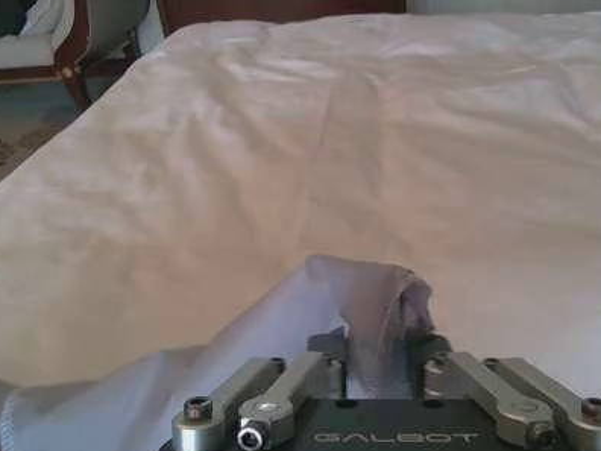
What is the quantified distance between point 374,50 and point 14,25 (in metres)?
2.37

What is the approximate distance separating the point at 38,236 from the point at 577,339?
0.52 meters

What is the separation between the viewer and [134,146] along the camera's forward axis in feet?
2.72

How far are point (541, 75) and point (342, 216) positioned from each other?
50.2 centimetres

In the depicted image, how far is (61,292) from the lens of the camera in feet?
1.76

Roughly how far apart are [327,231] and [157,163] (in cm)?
29.5

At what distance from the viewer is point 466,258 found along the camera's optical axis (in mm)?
512

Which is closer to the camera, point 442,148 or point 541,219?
point 541,219

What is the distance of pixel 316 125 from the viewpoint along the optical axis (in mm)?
817

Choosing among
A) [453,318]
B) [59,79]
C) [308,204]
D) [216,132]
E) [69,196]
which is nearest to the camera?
[453,318]

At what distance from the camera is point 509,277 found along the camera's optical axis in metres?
0.48

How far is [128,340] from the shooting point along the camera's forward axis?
476mm

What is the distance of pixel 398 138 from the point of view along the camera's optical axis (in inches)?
29.74

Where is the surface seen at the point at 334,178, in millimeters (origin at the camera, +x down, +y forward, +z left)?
(-54, 671, -40)

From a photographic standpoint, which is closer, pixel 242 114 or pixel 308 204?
pixel 308 204

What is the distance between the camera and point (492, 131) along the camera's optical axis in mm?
739

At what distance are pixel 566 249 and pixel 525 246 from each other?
0.03 meters

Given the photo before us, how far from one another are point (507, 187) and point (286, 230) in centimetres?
23.7

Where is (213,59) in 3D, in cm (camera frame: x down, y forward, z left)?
(-32.4, 116.7, 16.8)

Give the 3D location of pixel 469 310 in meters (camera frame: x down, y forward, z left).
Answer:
(0.067, 0.459, -0.133)

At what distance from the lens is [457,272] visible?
500 millimetres

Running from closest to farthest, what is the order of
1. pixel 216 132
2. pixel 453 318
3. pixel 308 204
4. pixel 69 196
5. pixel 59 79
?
pixel 453 318, pixel 308 204, pixel 69 196, pixel 216 132, pixel 59 79
